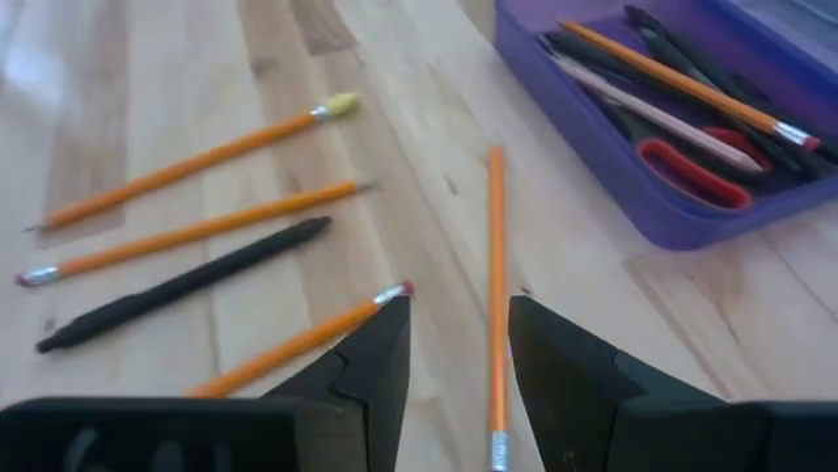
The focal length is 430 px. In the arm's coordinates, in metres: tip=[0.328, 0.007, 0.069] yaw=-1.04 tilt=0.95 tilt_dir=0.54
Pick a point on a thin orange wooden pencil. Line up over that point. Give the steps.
Thin orange wooden pencil: pixel (499, 413)
Where the gripper would land: (450, 395)
Error right in the image ≈ 0.019 m
Error up in the image ≈ -0.009 m
Image right, in the arm's axes = (cos(yaw), sin(yaw)) = (cos(-1.04), sin(-1.04)) = (0.506, -0.862)
Image up, in the arm's axes = (-sin(yaw), cos(yaw)) = (0.862, 0.506)
Move = error right · image right + error up · image up = 0.019 · (0.506, -0.862) + (-0.009) · (0.862, 0.506) = (0.002, -0.021) m
Target = tip + move = (0.328, 0.007) + (0.002, -0.021) = (0.330, -0.014) m
Length of the move = √(0.002² + (-0.021)²) = 0.021 m
Lined up before the move (within 0.02 m)? 0.021 ≥ 0.02, so no
